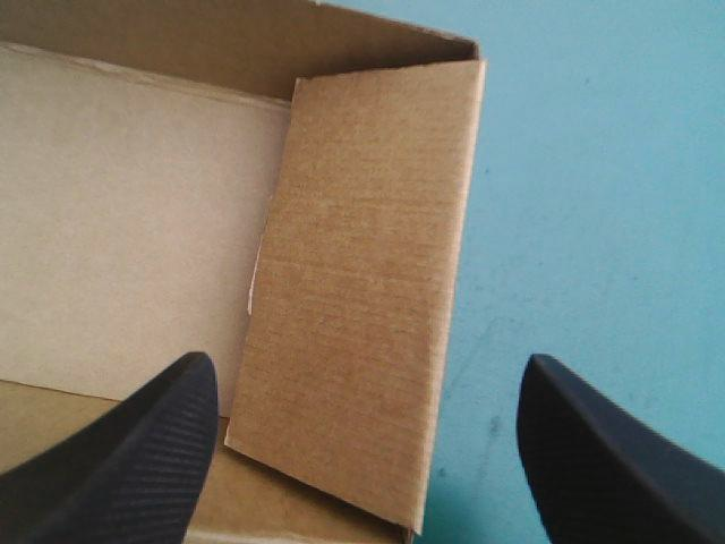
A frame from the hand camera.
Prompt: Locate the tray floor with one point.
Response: [125, 227]

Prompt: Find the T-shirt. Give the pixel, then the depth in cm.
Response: I can't spot any T-shirt.

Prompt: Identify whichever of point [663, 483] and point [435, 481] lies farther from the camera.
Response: As for point [663, 483] and point [435, 481], the farther away is point [435, 481].

